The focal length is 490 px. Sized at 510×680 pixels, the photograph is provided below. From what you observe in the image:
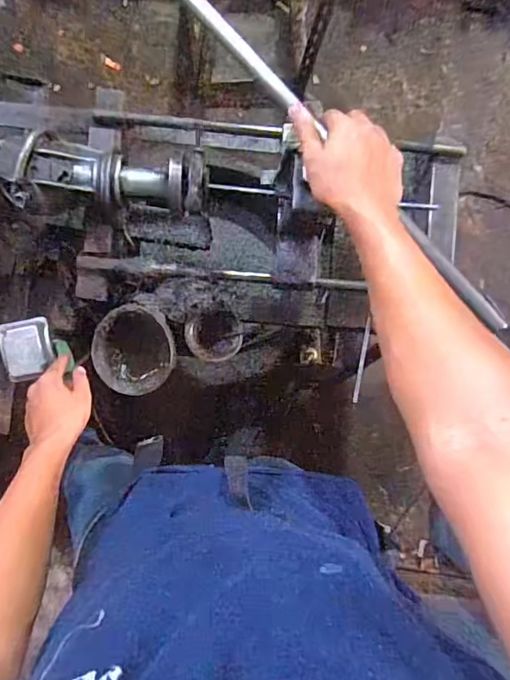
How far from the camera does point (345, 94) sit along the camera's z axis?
1.428m

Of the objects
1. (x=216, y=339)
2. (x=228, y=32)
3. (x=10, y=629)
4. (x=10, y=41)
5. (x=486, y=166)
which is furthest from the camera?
(x=486, y=166)

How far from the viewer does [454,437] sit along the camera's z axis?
12.67 inches

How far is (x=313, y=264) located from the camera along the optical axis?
2.194 feet

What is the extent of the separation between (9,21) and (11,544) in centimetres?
145.5

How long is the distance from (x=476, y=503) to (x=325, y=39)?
4.678ft

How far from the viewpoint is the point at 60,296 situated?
73.9cm

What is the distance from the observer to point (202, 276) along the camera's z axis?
0.679 meters

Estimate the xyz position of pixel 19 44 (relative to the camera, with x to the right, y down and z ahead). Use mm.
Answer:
(-646, -807, 1324)

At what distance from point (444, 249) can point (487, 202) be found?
2.565 ft

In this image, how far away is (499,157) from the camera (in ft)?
4.931

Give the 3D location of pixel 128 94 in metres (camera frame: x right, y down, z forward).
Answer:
(-0.349, -0.675, 1.346)

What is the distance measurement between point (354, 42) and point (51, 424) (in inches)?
52.41

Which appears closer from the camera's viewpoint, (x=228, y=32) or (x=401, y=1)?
(x=228, y=32)

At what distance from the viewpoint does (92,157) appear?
0.612 m

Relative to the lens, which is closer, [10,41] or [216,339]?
[216,339]

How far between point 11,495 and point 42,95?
1.050 m

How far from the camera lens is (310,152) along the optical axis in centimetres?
47.4

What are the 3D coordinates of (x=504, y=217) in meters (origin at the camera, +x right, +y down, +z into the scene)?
(0.672, -0.331, 1.377)

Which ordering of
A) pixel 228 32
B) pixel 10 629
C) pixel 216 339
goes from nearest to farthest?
pixel 10 629
pixel 228 32
pixel 216 339

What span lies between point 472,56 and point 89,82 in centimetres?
108.6

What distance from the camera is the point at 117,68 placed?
135.5 centimetres

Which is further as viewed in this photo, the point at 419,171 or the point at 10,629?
the point at 419,171
